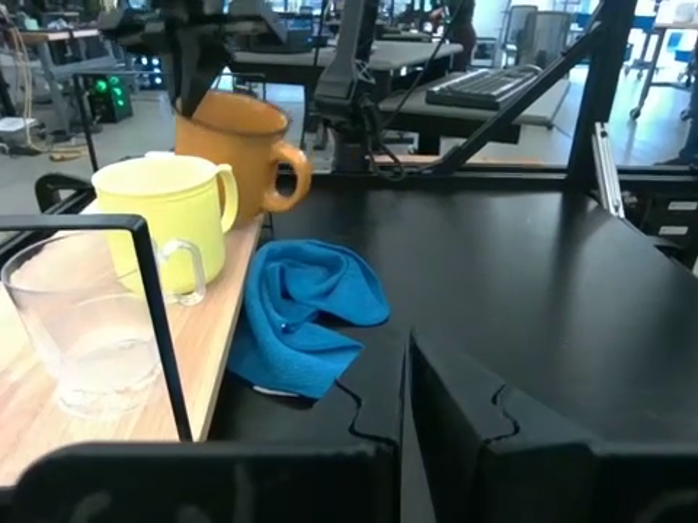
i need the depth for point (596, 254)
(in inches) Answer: 20.6 inches or so.
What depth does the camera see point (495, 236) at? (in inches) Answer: Depth: 22.3 inches.
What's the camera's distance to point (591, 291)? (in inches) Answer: The depth is 17.9 inches.
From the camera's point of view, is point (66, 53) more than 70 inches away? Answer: Yes.
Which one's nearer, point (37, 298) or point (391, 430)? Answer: It looks like point (391, 430) is nearer.
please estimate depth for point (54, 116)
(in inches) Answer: Roughly 147.2 inches.
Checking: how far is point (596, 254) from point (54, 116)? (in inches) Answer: Estimated: 168.5 inches.
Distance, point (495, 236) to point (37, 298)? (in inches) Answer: ~18.7 inches
